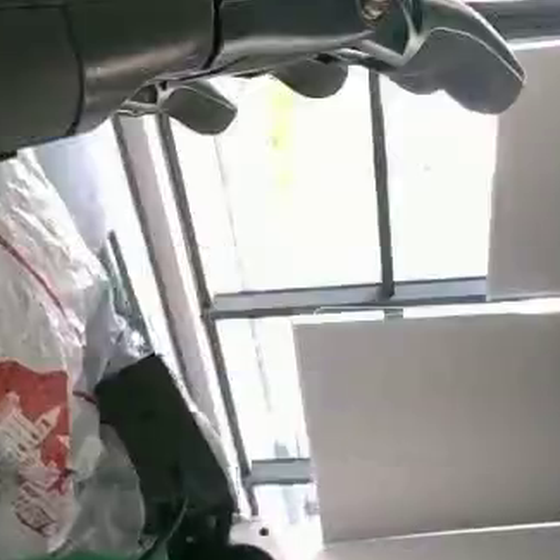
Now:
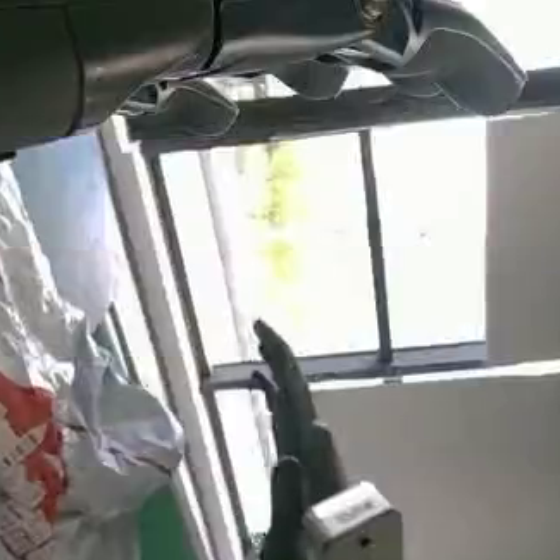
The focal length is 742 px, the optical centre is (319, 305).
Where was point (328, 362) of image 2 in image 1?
[330, 294]
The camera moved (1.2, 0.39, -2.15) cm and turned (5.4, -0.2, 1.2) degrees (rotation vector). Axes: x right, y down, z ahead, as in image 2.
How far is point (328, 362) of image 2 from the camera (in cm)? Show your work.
Same point in image 1: (330, 294)
Lens distortion: small
Corrected for the turn = (330, 294) rotated by (-5.4, 0.2, -1.2) degrees = (333, 364)
Parallax in x = 333 − 328 = 5 px, too small to triangulate
Depth by eye ≈ 234.5 cm
